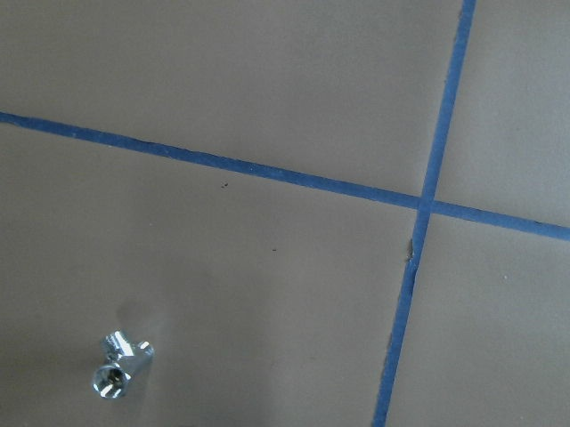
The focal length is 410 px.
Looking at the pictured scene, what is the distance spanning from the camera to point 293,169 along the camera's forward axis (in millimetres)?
329

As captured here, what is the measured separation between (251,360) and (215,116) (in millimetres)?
198

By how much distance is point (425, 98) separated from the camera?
325 millimetres

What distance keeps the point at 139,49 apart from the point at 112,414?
0.976 feet

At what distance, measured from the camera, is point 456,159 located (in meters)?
0.325

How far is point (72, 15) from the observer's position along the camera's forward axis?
33.2 centimetres

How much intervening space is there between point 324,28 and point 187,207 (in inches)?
7.08

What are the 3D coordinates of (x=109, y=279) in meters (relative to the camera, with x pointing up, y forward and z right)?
(-0.055, 0.334, -0.143)

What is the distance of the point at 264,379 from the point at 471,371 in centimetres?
16.5

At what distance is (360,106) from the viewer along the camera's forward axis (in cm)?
32.7

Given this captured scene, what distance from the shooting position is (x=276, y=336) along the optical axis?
0.331 metres

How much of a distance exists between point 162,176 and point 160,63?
0.298 ft

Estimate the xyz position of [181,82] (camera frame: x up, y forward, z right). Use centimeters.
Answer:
(10.4, 33.0, -8.4)

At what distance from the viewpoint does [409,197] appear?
326 millimetres

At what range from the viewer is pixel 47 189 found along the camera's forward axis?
33.4cm

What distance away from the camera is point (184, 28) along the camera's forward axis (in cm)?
33.0

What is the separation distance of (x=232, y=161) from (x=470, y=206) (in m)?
0.193

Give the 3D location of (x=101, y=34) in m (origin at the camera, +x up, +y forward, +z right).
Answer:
(0.144, 0.332, -0.149)
